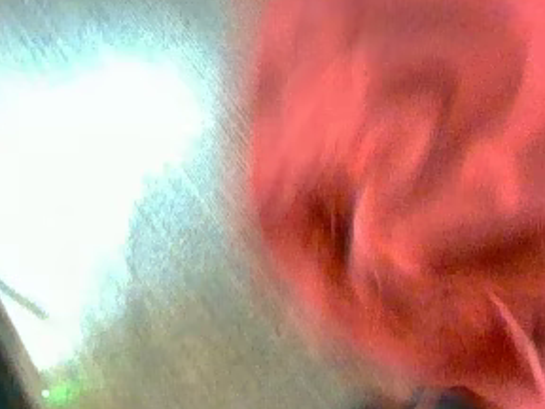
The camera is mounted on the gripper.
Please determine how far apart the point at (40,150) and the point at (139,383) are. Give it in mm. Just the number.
145

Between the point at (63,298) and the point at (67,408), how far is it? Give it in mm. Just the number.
67

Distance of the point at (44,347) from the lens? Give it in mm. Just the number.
362

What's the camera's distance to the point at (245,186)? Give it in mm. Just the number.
276

